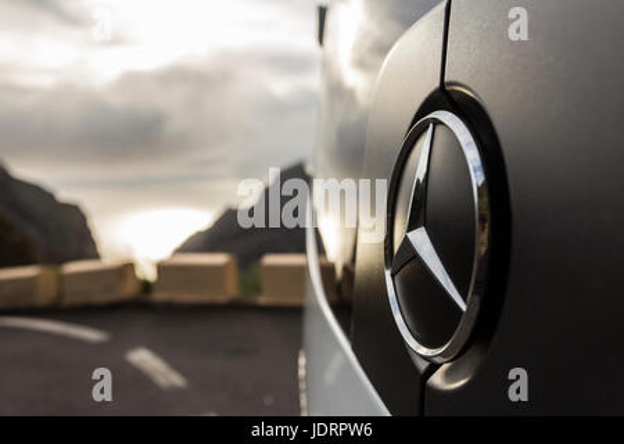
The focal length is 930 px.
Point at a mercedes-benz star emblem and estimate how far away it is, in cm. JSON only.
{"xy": [426, 247], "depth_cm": 63.1}
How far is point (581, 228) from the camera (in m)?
0.575
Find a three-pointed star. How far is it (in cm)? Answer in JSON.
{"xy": [419, 231], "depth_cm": 63.5}
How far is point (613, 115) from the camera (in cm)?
56.8
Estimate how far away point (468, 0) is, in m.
0.621
